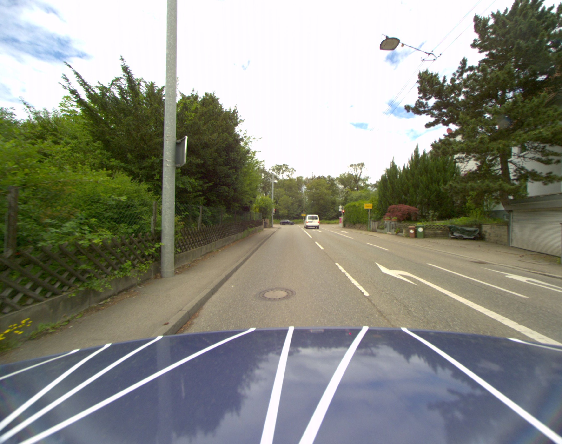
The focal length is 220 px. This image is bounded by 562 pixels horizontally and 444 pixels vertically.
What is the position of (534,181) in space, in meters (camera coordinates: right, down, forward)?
(12.55, -2.01, 10.14)

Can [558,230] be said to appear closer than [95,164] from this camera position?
No

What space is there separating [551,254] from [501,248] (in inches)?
117

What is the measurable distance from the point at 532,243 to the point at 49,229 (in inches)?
646

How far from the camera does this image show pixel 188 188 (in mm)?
8003

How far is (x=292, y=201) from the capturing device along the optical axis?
73.0 m

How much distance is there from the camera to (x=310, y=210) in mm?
70837

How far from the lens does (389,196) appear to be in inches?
879

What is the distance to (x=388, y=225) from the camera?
68.1 ft

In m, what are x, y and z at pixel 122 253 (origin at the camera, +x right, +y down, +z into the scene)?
(-2.84, 0.57, 4.12)

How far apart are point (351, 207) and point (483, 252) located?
21820 mm

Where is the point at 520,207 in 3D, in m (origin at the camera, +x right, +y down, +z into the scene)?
(11.72, -0.72, 10.07)

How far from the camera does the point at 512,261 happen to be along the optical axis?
321 inches

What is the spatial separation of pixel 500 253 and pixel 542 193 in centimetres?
571

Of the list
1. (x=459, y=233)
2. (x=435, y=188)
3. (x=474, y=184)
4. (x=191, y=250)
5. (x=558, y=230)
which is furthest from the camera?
(x=435, y=188)

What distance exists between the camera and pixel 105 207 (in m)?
4.86

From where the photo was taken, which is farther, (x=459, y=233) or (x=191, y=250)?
(x=459, y=233)

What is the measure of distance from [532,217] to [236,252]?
13710 mm

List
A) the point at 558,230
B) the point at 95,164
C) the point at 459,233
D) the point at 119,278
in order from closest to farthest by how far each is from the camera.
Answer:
the point at 119,278 < the point at 95,164 < the point at 558,230 < the point at 459,233

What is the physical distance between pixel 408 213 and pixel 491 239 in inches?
320

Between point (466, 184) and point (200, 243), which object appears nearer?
point (200, 243)

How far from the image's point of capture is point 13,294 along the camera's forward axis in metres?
2.54

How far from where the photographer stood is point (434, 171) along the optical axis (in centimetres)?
2092
